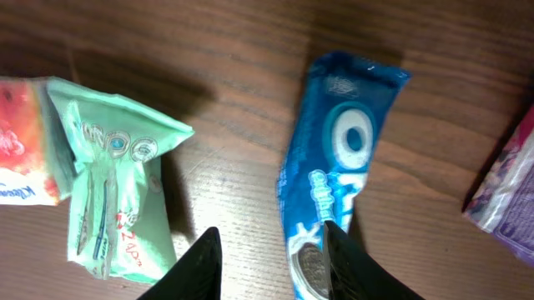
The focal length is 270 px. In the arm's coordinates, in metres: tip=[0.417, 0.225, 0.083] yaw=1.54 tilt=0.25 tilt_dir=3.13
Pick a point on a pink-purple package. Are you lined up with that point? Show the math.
Pink-purple package: at (499, 209)
Where the gripper would land: (265, 175)
Error right in the image ≈ 0.140 m
Error up in the image ≈ -0.013 m
Image right, in the arm's axes = (cos(yaw), sin(yaw)) = (cos(1.54), sin(1.54)) = (0.031, 1.000)
Image up, in the arm's axes = (-sin(yaw), cos(yaw)) = (-1.000, 0.031)
Move = error right × image right + error up × image up = 0.140 × (0.031, 1.000) + (-0.013) × (-1.000, 0.031) = (0.017, 0.140) m
Target = tip + move = (0.417, 0.225) + (0.017, 0.140) = (0.434, 0.365) m
Distance to move = √(0.017² + 0.140²) = 0.141 m
Lined up (within 0.02 m)? 0.141 ≥ 0.02, so no
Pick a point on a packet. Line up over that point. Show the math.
Packet: at (355, 86)
Where the gripper would land: (265, 175)
Error right in the image ≈ 0.045 m
Error up in the image ≈ 0.058 m
Image right, in the arm's axes = (cos(yaw), sin(yaw)) = (cos(1.54), sin(1.54)) = (0.031, 1.000)
Image up, in the arm's axes = (-sin(yaw), cos(yaw)) = (-1.000, 0.031)
Move = error right × image right + error up × image up = 0.045 × (0.031, 1.000) + 0.058 × (-1.000, 0.031) = (-0.057, 0.047) m
Target = tip + move = (0.417, 0.225) + (-0.057, 0.047) = (0.360, 0.272) m
Distance to move = √((-0.057)² + 0.047²) = 0.074 m
Lined up before the move (within 0.02 m)? 0.074 ≥ 0.02, so no
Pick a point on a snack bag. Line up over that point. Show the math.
Snack bag: at (36, 155)
Where the gripper would land: (265, 175)
Error right in the image ≈ -0.128 m
Error up in the image ≈ 0.020 m
Image right, in the arm's axes = (cos(yaw), sin(yaw)) = (cos(1.54), sin(1.54)) = (0.031, 1.000)
Image up, in the arm's axes = (-sin(yaw), cos(yaw)) = (-1.000, 0.031)
Move = error right × image right + error up × image up = -0.128 × (0.031, 1.000) + 0.020 × (-1.000, 0.031) = (-0.024, -0.127) m
Target = tip + move = (0.417, 0.225) + (-0.024, -0.127) = (0.393, 0.098) m
Distance to move = √((-0.024)² + (-0.127)²) = 0.129 m
Lined up before the move (within 0.02 m)? 0.129 ≥ 0.02, so no
